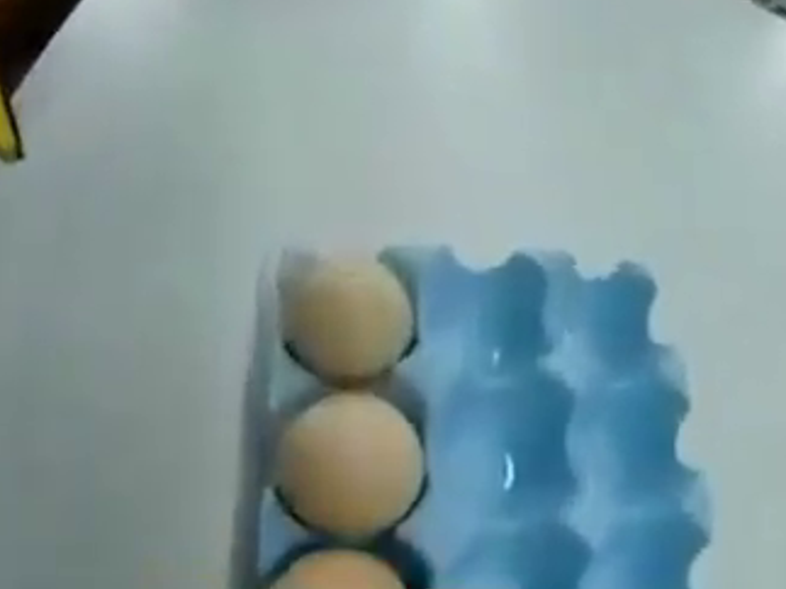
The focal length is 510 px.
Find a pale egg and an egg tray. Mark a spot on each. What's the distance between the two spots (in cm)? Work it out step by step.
Pale egg: pixel (346, 320), depth ~ 14.7 cm
Egg tray: pixel (558, 514), depth ~ 13.6 cm
Gap across the image ~ 8.5 cm
Depth gap = 14.7 - 13.6 = 1.1 cm
Distance = sqrt(gap across the image**2 + depth gap**2) = sqrt(8.5**2 + 1.1**2) = 8.6 cm
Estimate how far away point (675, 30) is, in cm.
31.7
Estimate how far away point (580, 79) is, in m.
0.271
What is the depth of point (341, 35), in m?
0.290
